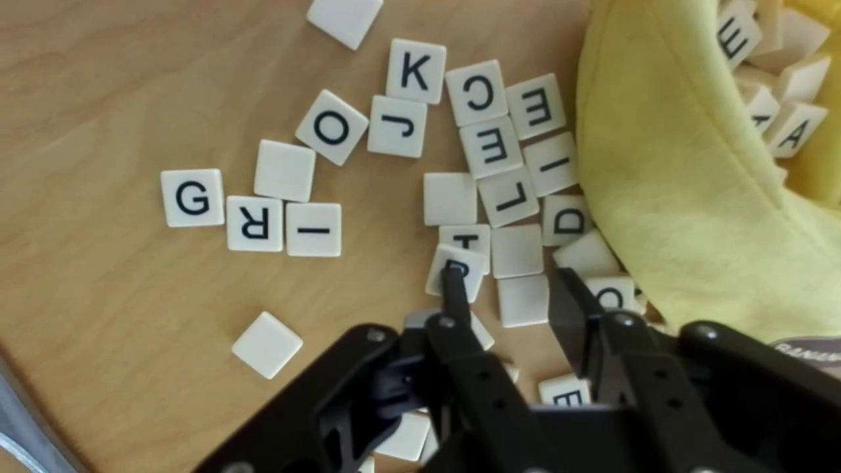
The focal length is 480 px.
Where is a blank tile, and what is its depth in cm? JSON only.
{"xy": [267, 345], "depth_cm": 17.9}
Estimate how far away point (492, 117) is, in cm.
16.8
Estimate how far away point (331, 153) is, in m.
0.17
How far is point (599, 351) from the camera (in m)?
0.13
